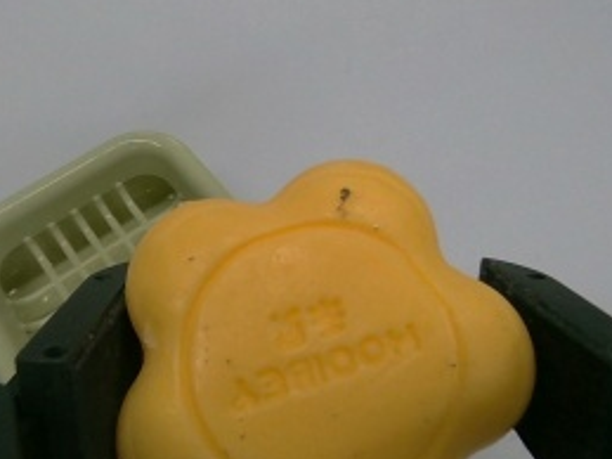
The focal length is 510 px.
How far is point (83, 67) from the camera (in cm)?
22.6
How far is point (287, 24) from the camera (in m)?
0.237
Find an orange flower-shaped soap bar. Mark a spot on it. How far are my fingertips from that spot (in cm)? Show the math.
Where the fingertips would meet: pixel (301, 299), depth ≈ 11.4 cm
Orange flower-shaped soap bar: pixel (336, 375), depth ≈ 6.6 cm
Ahead = object depth − fingertip depth = 6.6 − 11.4 = -4.8 cm
Right of the fingertips ≈ 0.1 cm
Down from the fingertips ≈ 0.7 cm
Total distance = √(ahead² + right² + down²) = √((-4.8)² + 0.1² + 0.7²) = 4.9 cm
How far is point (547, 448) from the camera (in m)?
0.078
